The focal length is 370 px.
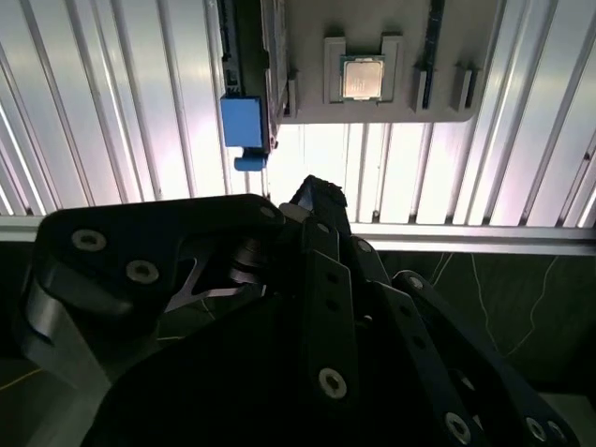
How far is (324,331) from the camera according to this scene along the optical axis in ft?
0.245

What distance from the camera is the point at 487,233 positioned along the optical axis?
414mm

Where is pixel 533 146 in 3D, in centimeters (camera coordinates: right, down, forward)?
(23.0, -7.5, 36.0)

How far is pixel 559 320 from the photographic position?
5.218 ft

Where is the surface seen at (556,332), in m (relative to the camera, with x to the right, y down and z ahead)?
(1.143, 0.482, 1.634)

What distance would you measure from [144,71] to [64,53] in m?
0.074

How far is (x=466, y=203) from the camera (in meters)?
0.396

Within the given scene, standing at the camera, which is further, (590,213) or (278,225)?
(590,213)

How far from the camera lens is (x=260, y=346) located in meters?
0.074

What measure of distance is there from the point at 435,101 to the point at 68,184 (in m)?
0.390

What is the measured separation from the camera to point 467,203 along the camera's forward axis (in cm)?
39.6

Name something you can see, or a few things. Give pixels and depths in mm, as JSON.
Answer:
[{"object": "small square chip", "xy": [362, 77], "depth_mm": 314}]

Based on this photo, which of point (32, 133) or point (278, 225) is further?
point (32, 133)

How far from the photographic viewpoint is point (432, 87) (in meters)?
0.304

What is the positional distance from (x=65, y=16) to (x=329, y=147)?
262 mm

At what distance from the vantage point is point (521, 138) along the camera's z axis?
0.356 metres

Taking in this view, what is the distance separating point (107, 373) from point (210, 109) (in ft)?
1.064

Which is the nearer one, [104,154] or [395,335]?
[395,335]
